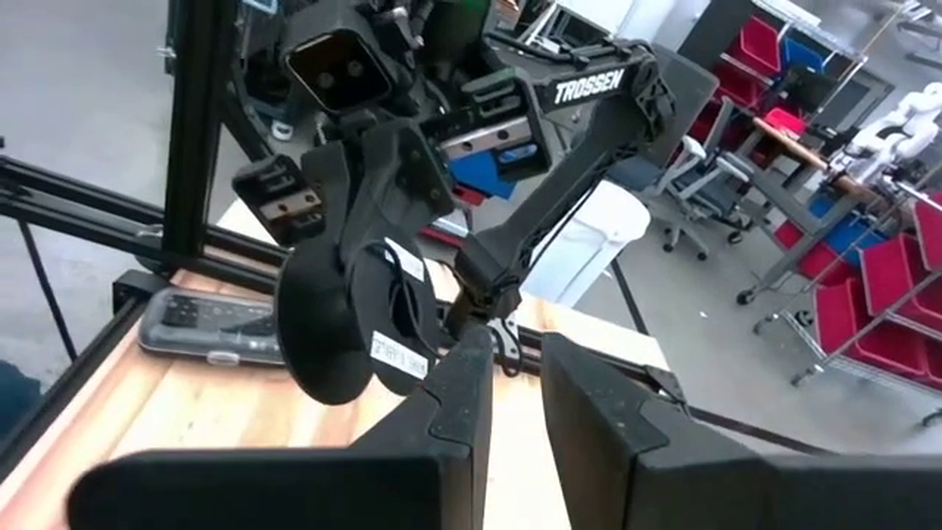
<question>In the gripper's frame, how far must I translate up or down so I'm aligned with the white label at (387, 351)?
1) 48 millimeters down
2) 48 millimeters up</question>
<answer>1</answer>
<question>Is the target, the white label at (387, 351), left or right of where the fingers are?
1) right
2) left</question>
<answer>2</answer>
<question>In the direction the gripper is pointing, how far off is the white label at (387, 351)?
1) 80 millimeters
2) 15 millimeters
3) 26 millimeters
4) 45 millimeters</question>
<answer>1</answer>
